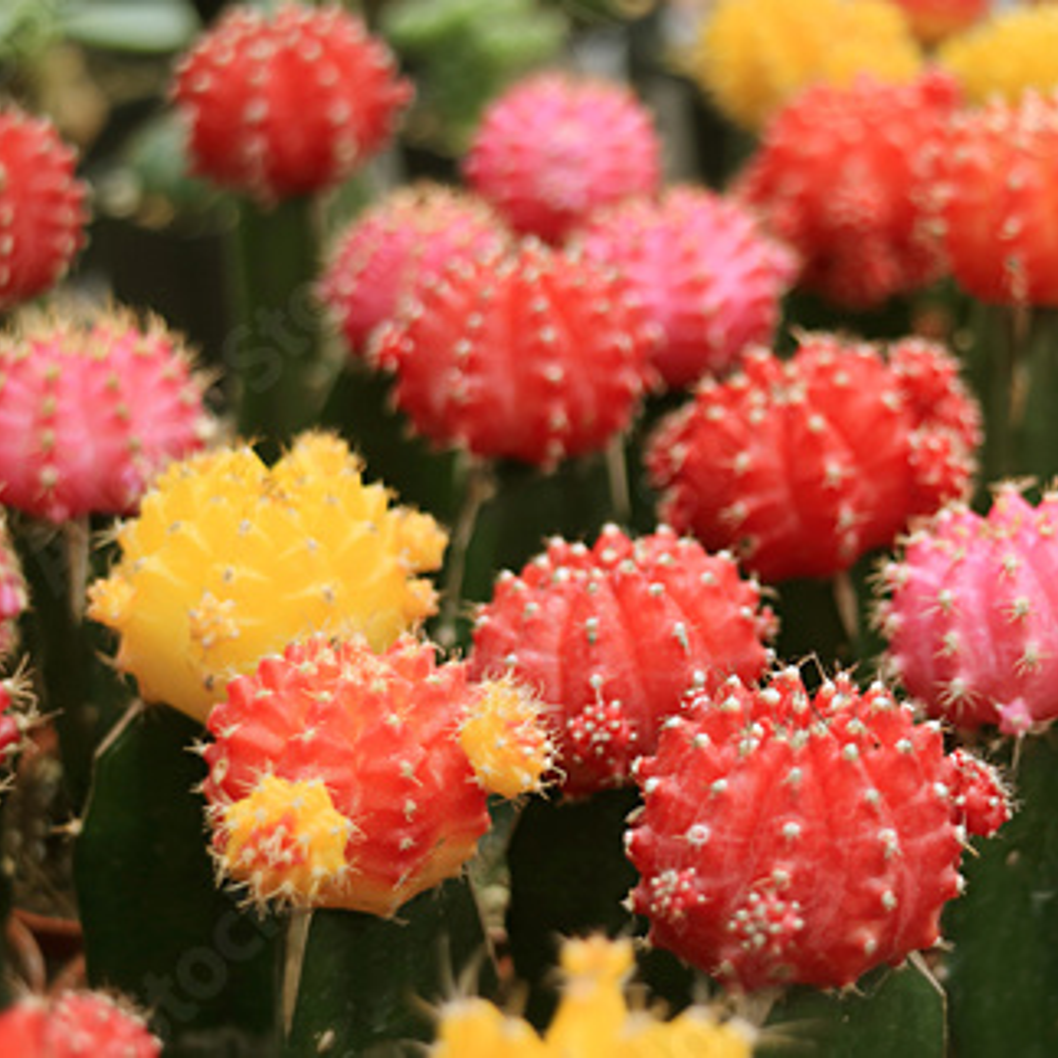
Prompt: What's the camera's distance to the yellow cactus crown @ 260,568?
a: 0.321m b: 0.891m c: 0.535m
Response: a: 0.321m

